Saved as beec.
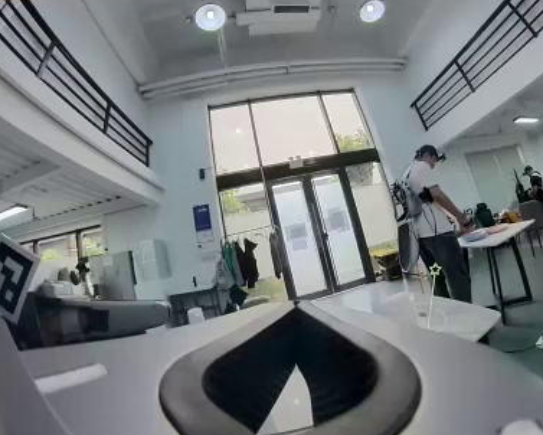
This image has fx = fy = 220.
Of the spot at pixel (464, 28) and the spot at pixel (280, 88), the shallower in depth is the spot at pixel (464, 28).
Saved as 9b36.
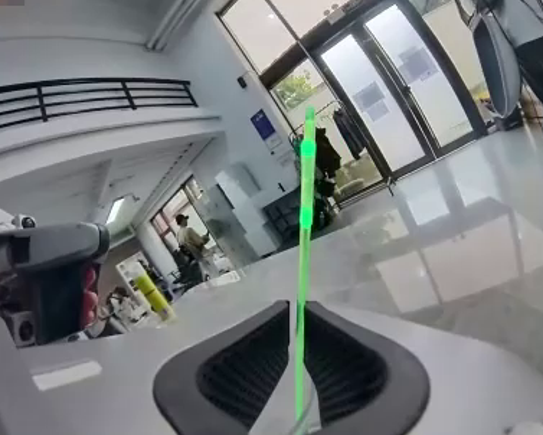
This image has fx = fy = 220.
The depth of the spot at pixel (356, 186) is 3.3 meters.
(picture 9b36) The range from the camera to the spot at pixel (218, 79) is 3.3 meters.
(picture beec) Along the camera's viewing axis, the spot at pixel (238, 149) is 4.2 meters out.
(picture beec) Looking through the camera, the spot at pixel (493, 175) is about 3.8 meters away.
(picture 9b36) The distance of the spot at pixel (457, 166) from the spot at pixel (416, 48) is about 1.7 meters.
